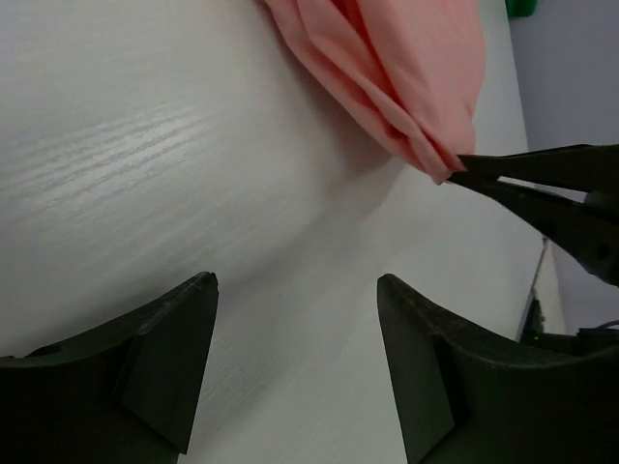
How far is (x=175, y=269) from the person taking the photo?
0.153m

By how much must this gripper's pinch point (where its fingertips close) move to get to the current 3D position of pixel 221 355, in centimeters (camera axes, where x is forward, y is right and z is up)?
(1.8, -3.5, -3.6)

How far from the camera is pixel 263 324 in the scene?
18.8cm

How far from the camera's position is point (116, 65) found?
137 millimetres

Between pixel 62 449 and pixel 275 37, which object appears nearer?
pixel 62 449

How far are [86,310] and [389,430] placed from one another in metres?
0.235

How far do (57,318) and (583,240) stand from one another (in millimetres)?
203

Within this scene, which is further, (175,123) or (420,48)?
(420,48)

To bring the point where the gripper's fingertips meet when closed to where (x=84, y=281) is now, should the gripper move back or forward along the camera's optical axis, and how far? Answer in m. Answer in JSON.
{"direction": "back", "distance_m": 0.023}

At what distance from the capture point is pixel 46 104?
120mm

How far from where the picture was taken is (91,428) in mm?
64

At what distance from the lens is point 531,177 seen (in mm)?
183

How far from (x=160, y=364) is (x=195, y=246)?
77 millimetres

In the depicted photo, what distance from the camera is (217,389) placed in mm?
166

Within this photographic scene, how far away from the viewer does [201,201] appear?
0.535 feet

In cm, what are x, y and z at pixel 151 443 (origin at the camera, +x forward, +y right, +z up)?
(8.5, -3.6, -4.7)

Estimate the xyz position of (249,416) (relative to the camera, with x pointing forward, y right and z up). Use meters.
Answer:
(0.178, -0.030, -0.085)

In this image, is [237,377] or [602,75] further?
[602,75]

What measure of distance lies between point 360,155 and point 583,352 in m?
0.490

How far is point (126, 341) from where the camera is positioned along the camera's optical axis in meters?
0.081

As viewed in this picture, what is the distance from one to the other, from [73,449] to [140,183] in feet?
0.331

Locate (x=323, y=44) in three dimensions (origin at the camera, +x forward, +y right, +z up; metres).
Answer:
(0.192, 0.006, 0.098)

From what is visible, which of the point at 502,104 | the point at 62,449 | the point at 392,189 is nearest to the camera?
the point at 62,449

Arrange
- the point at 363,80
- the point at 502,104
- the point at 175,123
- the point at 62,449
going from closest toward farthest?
1. the point at 62,449
2. the point at 175,123
3. the point at 363,80
4. the point at 502,104

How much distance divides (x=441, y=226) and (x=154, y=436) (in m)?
0.335

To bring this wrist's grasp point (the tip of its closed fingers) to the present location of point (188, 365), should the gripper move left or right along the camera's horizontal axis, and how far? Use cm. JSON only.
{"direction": "left", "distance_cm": 3.0}

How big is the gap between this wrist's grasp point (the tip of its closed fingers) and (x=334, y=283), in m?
0.088
